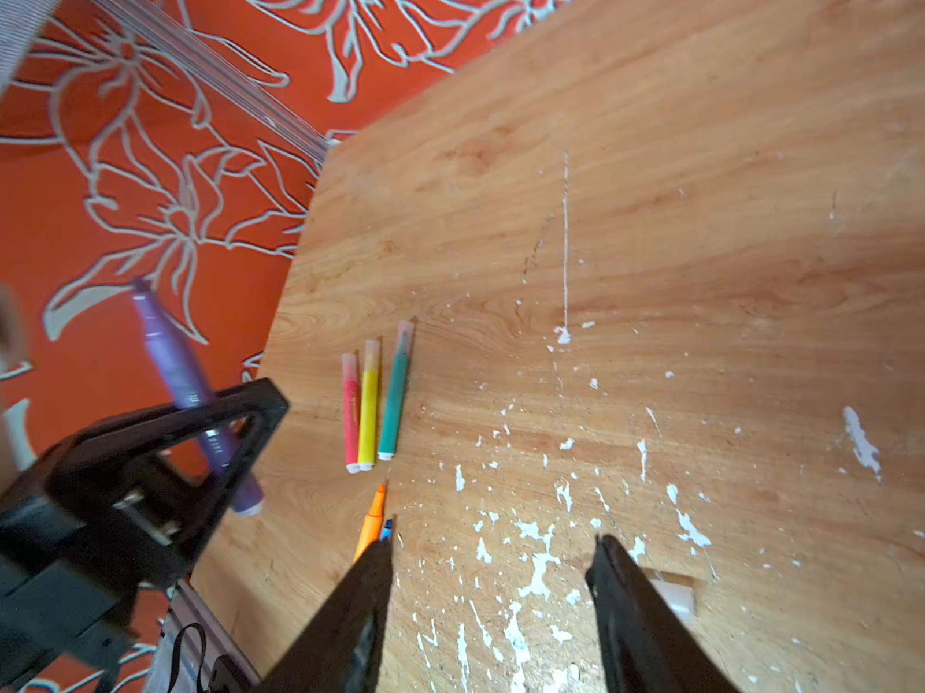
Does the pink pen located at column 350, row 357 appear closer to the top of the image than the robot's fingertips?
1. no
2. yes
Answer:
2
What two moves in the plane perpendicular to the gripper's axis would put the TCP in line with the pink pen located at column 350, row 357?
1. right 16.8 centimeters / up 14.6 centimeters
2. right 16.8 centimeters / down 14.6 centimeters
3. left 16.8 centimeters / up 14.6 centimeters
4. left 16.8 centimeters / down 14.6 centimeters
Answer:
4
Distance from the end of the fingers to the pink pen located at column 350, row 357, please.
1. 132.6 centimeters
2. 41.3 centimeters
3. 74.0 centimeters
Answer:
2
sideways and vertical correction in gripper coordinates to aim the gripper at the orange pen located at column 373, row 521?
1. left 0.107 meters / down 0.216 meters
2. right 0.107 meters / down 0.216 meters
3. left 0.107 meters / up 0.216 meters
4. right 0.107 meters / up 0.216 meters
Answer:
1
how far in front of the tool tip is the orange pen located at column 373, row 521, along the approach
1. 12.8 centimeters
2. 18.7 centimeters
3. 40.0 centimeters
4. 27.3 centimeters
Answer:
2
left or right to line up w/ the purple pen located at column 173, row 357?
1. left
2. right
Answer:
1
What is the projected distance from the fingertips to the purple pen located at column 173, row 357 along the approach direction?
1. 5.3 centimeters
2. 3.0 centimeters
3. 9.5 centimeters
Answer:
3
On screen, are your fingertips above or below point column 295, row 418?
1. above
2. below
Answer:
2
